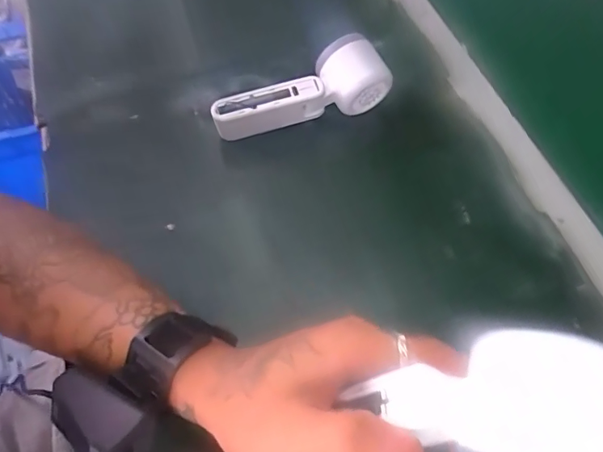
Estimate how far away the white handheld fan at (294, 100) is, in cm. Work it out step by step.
Opposite edges: (225, 139), (383, 59)
Actual span ≈ 16.4 cm
Span in pixels = √((383 − 225)² + (139 − 59)²) = 177 px
Focal length ≈ 460 px
Distance from the camera = focal length × actual span / span in pixels = 460 × 16.4 / 177 = 42.6 cm
